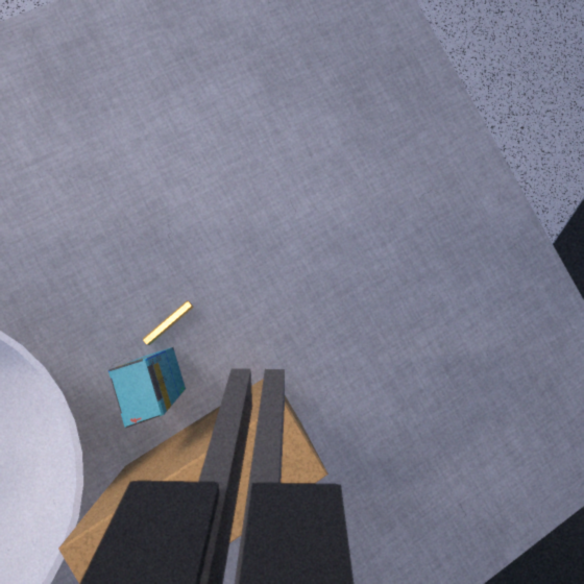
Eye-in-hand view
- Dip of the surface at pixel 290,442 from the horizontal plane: 0 degrees
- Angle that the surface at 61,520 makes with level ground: 52 degrees
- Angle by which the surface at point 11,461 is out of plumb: 90 degrees
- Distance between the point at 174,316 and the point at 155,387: 6 centimeters
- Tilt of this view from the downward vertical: 9 degrees
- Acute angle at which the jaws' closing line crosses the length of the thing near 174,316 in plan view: 43 degrees
